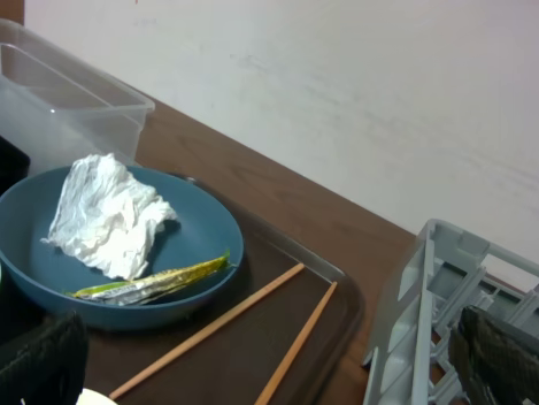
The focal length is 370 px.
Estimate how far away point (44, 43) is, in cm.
51.2
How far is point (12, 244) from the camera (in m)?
0.28
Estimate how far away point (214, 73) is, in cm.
68.8
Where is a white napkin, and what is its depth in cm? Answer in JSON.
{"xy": [112, 214], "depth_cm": 35.3}
